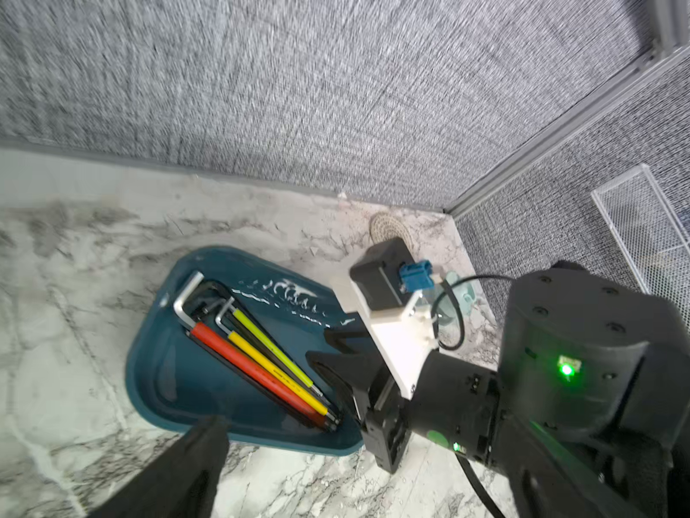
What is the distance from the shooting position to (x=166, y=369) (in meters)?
0.29

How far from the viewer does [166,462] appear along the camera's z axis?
7.1 centimetres

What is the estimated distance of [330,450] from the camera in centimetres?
28.3

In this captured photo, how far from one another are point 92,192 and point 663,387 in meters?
0.47

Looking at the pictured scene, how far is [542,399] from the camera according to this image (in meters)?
0.13

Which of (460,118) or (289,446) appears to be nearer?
(289,446)

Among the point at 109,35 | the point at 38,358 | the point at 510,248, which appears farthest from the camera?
the point at 510,248

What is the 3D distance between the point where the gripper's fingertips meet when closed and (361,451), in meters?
0.32

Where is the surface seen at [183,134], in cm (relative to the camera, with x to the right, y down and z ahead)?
(-20.1, -14.5, 37.2)

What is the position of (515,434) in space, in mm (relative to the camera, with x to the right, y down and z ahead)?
(53, 51, 86)

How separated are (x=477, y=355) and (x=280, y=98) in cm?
54.9

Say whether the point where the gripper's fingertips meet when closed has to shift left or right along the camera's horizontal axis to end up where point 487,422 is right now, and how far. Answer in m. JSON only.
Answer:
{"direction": "right", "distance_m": 0.077}

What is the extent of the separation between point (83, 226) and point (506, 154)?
29.36 inches

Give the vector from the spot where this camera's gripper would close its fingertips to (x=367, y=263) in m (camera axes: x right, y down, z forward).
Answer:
(0.009, -0.049, 0.077)

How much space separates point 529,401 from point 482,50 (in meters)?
0.45

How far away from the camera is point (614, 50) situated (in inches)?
18.57

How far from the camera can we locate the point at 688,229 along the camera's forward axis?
45.9 cm

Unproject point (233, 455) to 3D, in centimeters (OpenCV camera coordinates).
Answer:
(-11.1, 18.4, 29.1)

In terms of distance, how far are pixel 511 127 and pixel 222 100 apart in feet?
1.75

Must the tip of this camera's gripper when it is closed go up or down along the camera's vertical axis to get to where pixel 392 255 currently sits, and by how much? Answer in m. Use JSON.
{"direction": "up", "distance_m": 0.054}

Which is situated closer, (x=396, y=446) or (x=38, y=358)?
(x=396, y=446)

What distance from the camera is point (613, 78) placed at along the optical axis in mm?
524

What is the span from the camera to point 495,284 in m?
0.71

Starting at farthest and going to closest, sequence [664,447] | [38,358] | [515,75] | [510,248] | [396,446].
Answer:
[510,248] → [515,75] → [38,358] → [396,446] → [664,447]

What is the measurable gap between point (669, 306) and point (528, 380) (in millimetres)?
62

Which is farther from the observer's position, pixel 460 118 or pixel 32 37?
pixel 460 118

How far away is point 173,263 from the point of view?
338 mm
